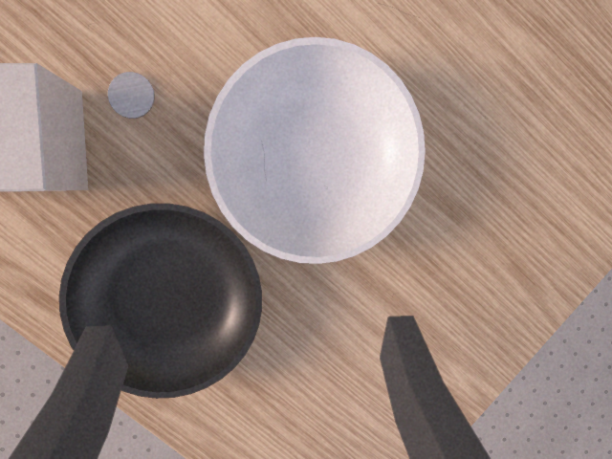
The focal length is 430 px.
<question>distance camera the bowl seen at (164, 296)
Measure in centimeters. Just the number.</question>
<answer>20.6</answer>
<question>distance camera the point at (519, 98)
Measure in centimeters. Just the number.</question>
<answer>22.9</answer>
<question>distance camera the point at (401, 441)
Measure in centimeters. Just the number.</question>
<answer>23.8</answer>
